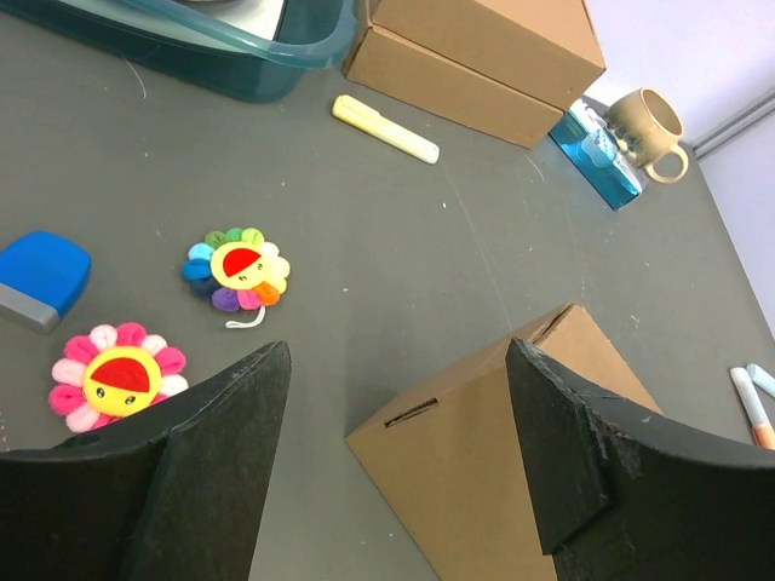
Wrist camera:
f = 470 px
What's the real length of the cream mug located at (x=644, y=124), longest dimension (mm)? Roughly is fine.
about 138 millimetres

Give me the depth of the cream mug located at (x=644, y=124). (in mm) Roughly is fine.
about 620 millimetres

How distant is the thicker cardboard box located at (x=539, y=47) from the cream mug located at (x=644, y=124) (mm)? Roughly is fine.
about 227 millimetres

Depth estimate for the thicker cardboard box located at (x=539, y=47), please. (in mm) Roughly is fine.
about 487 millimetres

